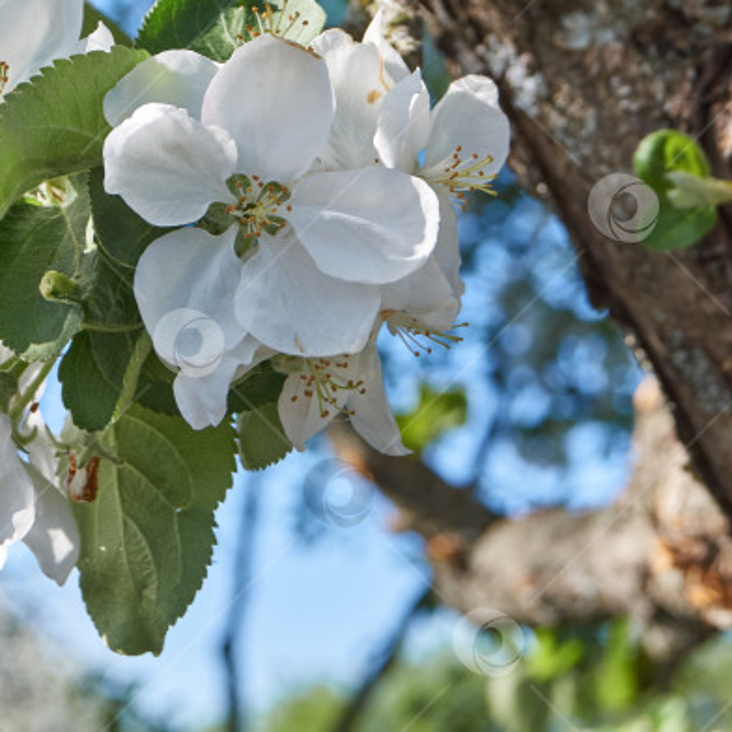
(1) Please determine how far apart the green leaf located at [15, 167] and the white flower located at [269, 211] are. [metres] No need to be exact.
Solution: Close to 0.03 metres.
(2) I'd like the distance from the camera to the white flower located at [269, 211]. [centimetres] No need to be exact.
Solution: Estimated at 27 centimetres.
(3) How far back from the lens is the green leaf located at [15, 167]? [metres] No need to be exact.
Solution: Approximately 0.26 metres.
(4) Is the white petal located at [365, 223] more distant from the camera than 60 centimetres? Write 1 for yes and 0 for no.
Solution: 0
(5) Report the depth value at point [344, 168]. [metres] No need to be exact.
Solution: That's 0.28 metres.
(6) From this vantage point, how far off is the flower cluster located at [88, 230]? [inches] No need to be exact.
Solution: 11 inches, roughly.
